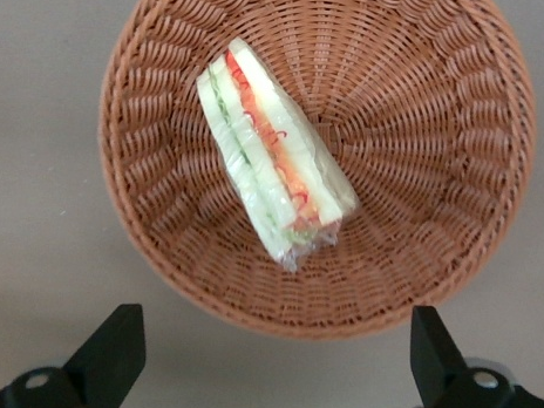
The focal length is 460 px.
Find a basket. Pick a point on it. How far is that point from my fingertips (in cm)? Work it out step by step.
Where the fingertips would meet: at (281, 312), depth ~ 16.3 cm
Basket: at (429, 114), depth ~ 33.8 cm
Forward = object depth - fingertip depth = 33.8 - 16.3 = 17.5 cm
Right of the fingertips ~ 9.7 cm
Down from the fingertips ~ -9.1 cm
Total distance = sqrt(forward**2 + right**2 + down**2) = sqrt(17.5**2 + 9.7**2 + (-9.1)**2) = 22.0 cm
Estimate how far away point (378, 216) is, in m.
0.360
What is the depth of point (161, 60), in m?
0.308
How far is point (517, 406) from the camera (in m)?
0.100
